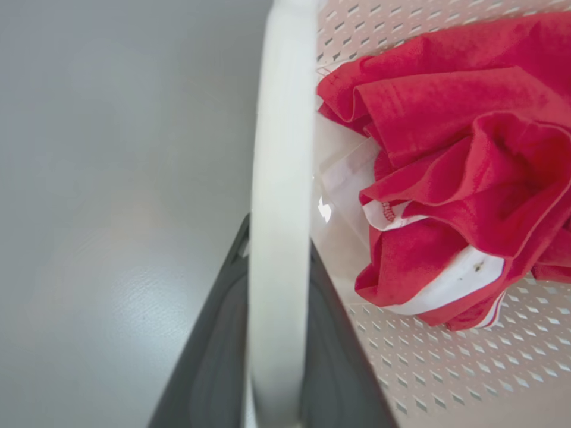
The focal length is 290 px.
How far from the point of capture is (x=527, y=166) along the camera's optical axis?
0.429ft

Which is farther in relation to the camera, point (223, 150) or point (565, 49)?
point (223, 150)

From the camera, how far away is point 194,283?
226 millimetres

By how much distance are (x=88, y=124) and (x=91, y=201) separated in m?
0.052

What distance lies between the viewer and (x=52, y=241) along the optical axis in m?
0.186

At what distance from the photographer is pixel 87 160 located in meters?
0.182

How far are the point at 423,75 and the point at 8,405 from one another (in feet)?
1.191

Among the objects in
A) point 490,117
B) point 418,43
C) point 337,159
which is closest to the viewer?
point 490,117

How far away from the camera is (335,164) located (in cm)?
18.8

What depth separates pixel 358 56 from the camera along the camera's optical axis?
16.2 cm

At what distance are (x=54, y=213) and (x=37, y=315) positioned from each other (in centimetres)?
7.9

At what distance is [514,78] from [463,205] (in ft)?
0.204

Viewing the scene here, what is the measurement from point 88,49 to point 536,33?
24.5 centimetres

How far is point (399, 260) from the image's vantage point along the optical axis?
16.2cm

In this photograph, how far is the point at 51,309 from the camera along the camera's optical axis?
0.646 ft

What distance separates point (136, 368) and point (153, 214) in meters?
0.130

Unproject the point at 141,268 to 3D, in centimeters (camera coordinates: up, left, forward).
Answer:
(-4.1, 10.8, 21.0)

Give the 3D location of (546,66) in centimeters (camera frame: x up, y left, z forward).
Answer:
(7.1, -12.6, 14.0)

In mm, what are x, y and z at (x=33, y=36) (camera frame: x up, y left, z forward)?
(108, 153, 155)

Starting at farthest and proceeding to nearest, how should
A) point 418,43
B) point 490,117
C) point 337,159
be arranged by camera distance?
point 337,159
point 418,43
point 490,117

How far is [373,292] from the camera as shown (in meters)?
0.173

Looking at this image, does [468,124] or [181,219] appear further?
[181,219]
